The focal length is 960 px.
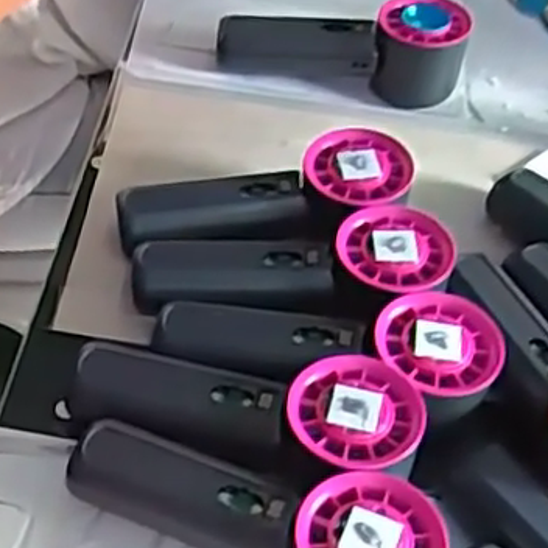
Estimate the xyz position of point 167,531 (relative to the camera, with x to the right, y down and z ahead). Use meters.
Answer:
(-0.045, 0.108, 0.397)

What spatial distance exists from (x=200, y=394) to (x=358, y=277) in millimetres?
101

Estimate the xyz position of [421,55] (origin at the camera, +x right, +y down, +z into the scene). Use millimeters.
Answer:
(92, -138, 618)

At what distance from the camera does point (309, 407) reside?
0.411m

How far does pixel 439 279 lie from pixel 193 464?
6.10 inches

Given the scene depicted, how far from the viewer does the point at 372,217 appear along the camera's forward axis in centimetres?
49.4

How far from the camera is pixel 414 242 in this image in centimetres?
47.8

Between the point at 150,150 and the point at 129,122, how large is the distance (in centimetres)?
3.2

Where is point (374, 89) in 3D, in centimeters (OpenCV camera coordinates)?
(6.5, -12.1, 64.2)

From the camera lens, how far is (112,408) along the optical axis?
425 millimetres

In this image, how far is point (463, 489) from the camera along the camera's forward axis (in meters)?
0.429

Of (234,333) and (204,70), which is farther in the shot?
(204,70)

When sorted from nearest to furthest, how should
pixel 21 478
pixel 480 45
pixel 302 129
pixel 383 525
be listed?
pixel 383 525
pixel 21 478
pixel 302 129
pixel 480 45

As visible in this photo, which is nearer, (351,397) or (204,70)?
(351,397)

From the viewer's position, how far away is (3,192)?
75.7 centimetres

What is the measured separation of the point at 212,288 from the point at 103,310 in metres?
0.064

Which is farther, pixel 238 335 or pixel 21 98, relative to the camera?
pixel 21 98

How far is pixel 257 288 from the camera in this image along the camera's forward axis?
0.474 metres

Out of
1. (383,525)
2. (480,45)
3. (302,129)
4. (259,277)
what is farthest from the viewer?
(480,45)

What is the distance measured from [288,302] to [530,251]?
14.2 centimetres

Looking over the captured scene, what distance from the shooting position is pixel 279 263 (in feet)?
1.589

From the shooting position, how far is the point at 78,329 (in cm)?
48.5

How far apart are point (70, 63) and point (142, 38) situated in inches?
5.29
